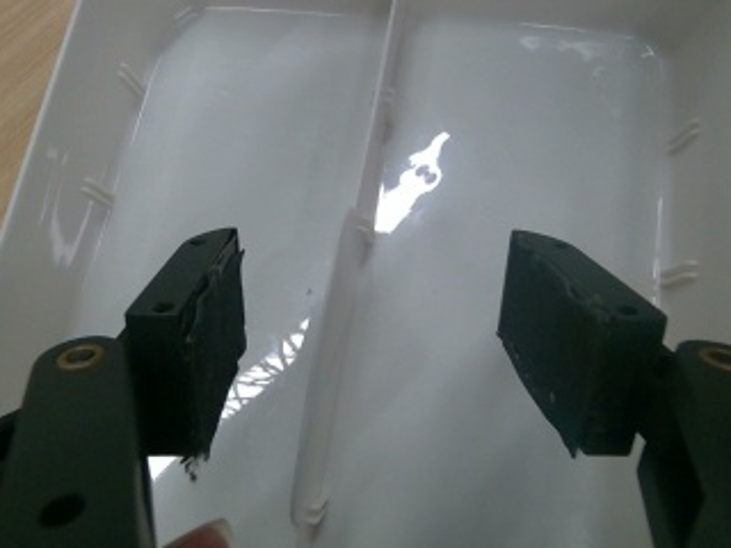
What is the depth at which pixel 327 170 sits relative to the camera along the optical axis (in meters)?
0.15

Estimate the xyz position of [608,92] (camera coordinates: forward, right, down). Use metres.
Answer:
(0.148, 0.071, -0.053)

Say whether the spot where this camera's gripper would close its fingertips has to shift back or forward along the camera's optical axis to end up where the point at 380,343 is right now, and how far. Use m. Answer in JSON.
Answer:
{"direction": "forward", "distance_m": 0.030}

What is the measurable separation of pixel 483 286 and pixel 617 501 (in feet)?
0.20

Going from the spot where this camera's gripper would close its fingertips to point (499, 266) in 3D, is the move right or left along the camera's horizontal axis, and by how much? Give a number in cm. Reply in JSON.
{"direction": "right", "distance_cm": 3.7}

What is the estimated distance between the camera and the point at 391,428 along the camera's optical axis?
13.2 centimetres

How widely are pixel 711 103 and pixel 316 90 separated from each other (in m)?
0.11

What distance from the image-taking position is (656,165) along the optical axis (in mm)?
143

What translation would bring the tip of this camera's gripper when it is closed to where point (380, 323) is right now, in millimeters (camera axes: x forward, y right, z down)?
(31, 4, 18)

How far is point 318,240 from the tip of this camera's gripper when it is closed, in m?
0.04

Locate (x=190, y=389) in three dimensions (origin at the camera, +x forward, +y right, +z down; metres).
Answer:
(0.075, -0.027, 0.018)

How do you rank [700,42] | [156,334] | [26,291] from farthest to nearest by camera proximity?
[700,42] > [26,291] > [156,334]

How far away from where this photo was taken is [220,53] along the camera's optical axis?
16.0cm

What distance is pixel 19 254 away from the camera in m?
0.12

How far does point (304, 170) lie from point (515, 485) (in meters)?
0.10

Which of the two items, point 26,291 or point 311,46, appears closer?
point 26,291

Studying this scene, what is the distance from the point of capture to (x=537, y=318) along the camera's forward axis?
0.306 feet

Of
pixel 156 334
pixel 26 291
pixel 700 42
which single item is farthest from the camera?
pixel 700 42

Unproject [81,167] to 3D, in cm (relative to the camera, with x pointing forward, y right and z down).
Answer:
(13.7, -8.1, -3.0)

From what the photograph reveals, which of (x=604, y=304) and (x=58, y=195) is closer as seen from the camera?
(x=604, y=304)

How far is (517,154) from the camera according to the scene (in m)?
0.15

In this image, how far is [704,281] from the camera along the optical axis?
121 mm

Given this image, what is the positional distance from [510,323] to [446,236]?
44 millimetres

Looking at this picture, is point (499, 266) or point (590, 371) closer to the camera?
point (590, 371)

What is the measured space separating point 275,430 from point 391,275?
5.3cm

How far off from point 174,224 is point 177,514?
82 millimetres

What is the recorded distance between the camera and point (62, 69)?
0.410 feet
